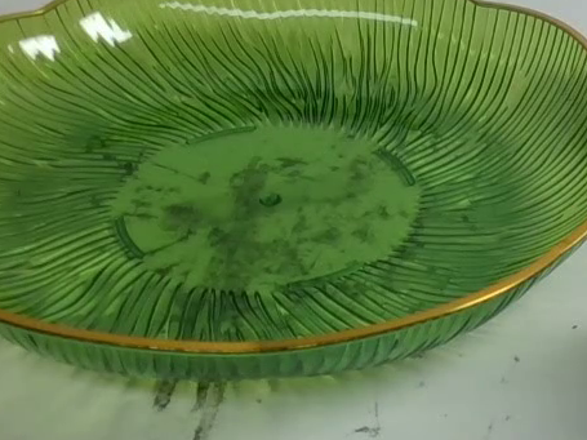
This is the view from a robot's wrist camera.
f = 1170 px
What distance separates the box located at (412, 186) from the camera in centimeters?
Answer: not in this picture
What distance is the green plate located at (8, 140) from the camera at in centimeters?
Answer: 43.3 cm
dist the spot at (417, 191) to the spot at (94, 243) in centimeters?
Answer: 11.1 cm
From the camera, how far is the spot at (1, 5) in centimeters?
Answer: 56.4 cm
